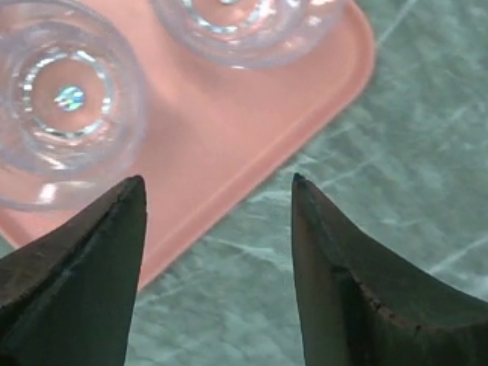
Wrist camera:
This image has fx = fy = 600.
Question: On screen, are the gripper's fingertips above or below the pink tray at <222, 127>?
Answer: below

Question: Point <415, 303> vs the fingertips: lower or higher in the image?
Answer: lower

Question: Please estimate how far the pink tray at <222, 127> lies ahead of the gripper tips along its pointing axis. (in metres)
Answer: 0.124 m

